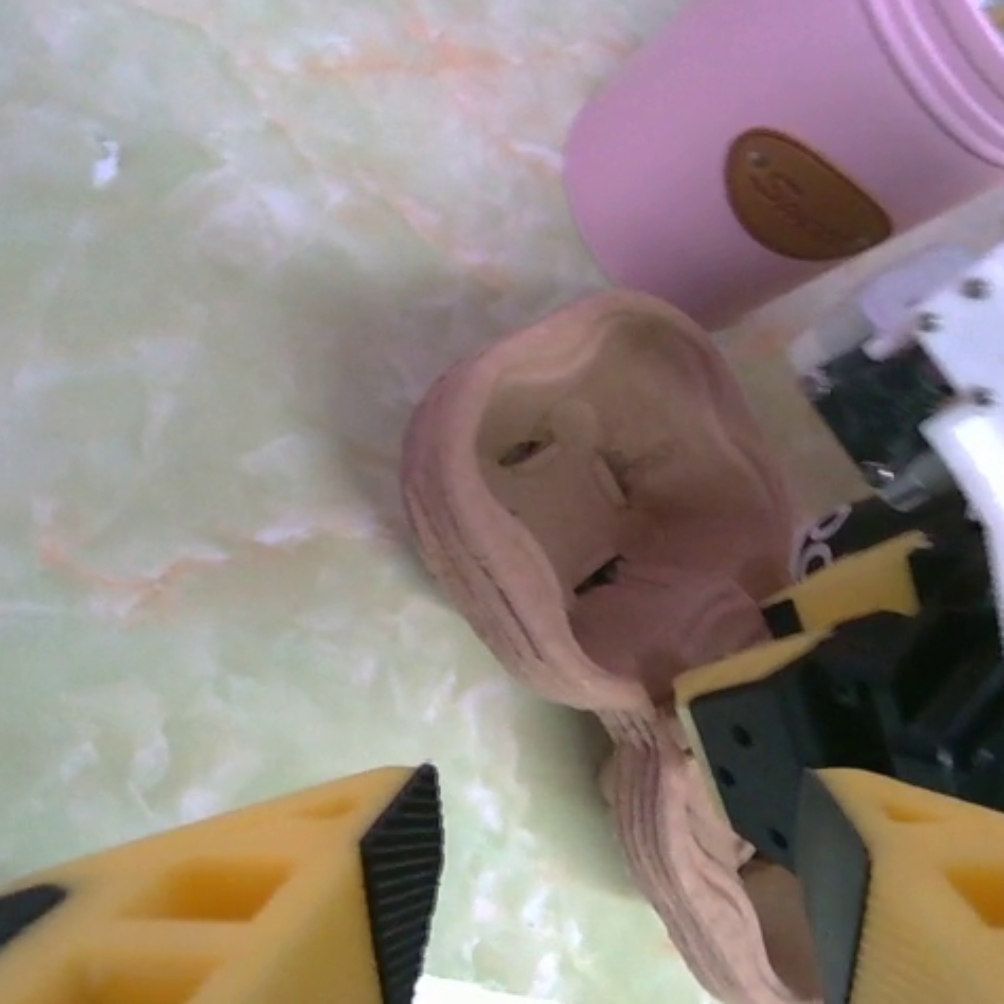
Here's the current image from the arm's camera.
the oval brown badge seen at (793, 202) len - 53 mm
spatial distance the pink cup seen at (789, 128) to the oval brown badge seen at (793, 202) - 23 mm
